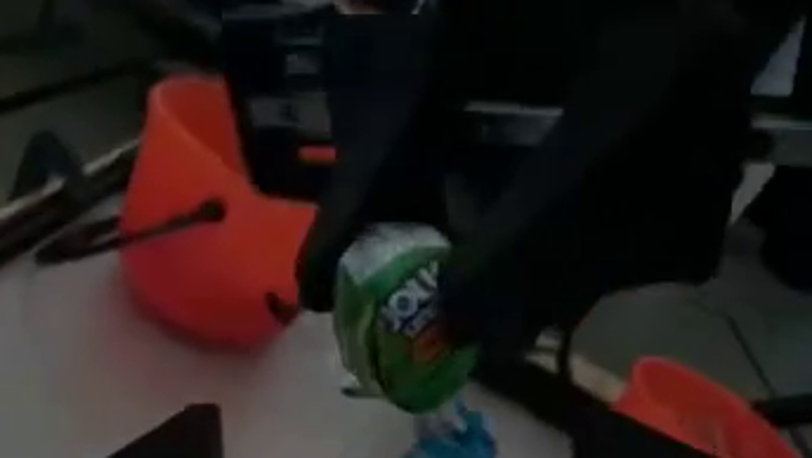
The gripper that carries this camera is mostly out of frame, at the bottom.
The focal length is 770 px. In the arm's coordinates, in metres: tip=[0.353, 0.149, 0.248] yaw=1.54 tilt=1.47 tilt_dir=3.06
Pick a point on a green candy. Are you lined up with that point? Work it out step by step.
Green candy: pixel (404, 312)
Spot straight below the gripper: below the image
Error right in the image: about -0.003 m
Error up in the image: about 0.028 m
Image right, in the arm's axes = (cos(yaw), sin(yaw)) = (cos(1.54), sin(1.54)) = (0.031, 1.000)
Image up, in the arm's axes = (-sin(yaw), cos(yaw)) = (-1.000, 0.031)
Move = error right * image right + error up * image up = -0.003 * (0.031, 1.000) + 0.028 * (-1.000, 0.031) = (-0.028, -0.002) m
Target = tip + move = (0.353, 0.149) + (-0.028, -0.002) = (0.325, 0.147) m
Distance to move = sqrt((-0.028)^2 + (-0.002)^2) = 0.028 m
Lined up (within 0.02 m)? 0.028 >= 0.02, so no
